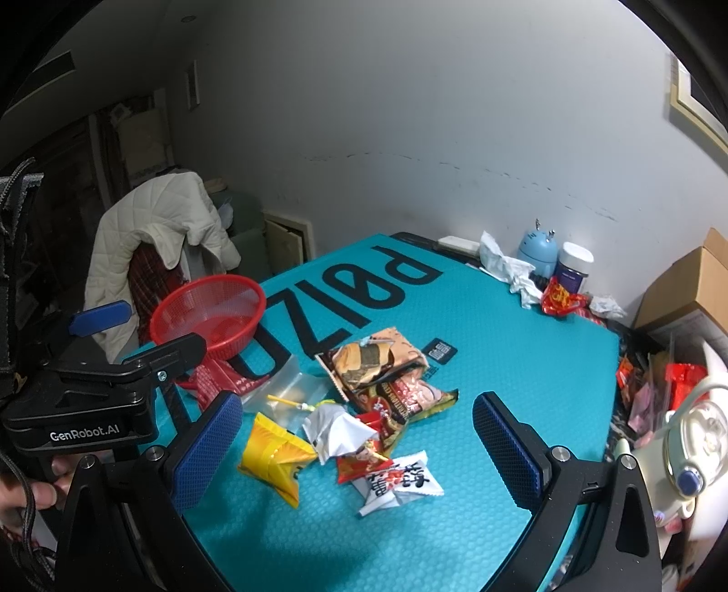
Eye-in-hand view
> Need the closer of pixel x=556, y=327 and pixel x=558, y=395 to the camera.
Pixel x=558, y=395 is nearer the lens.
> what's the real distance pixel x=588, y=373 to pixel x=396, y=338
approx 11.3 inches
> Depth estimate for pixel x=588, y=373, please.
Its depth is about 11.3 inches.
> Which one's nearer, pixel x=228, y=499 or pixel x=396, y=338?
Pixel x=228, y=499 is closer to the camera.
> If you measured straight from pixel x=277, y=382 to pixel x=558, y=395 with a ruler, what would you get?
I'd say 13.2 inches.
> Give me the depth of pixel x=277, y=382.
Depth: 11.1 inches.
